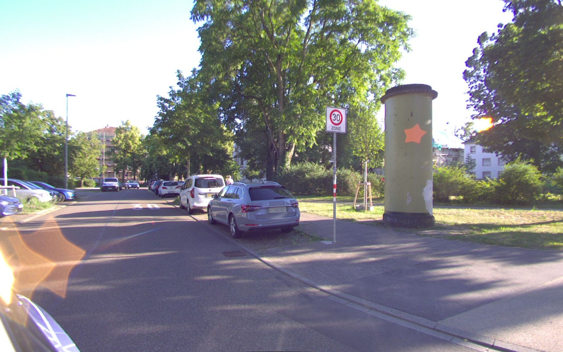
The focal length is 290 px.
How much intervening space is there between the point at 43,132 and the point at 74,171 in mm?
10564

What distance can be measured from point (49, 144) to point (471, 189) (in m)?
56.8

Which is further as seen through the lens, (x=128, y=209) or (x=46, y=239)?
(x=128, y=209)

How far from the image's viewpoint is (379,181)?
1983cm

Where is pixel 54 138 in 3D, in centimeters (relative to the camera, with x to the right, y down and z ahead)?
(-3301, -536, 4348)

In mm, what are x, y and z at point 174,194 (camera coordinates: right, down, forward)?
(-9239, 1712, 26259)

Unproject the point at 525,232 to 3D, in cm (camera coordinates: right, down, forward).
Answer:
(617, 139, 727)

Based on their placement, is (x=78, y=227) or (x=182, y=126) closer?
(x=78, y=227)

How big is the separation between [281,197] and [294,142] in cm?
1586

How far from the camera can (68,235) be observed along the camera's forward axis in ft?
26.3

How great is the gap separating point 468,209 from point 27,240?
16.2 m

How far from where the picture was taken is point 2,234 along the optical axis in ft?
27.4

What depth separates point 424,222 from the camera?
8.48 metres

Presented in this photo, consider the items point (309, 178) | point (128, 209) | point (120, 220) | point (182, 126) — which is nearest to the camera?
point (120, 220)

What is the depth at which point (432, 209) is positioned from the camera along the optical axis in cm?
869

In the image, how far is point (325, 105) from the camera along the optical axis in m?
6.77

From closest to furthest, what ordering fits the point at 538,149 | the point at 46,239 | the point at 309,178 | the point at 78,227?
the point at 46,239, the point at 78,227, the point at 309,178, the point at 538,149

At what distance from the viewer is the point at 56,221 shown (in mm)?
10816

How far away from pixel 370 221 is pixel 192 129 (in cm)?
1324

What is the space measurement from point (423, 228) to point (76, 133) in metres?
63.8

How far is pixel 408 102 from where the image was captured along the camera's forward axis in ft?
28.5

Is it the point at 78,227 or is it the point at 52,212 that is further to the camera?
the point at 52,212

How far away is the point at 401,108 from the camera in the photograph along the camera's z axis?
8.74m
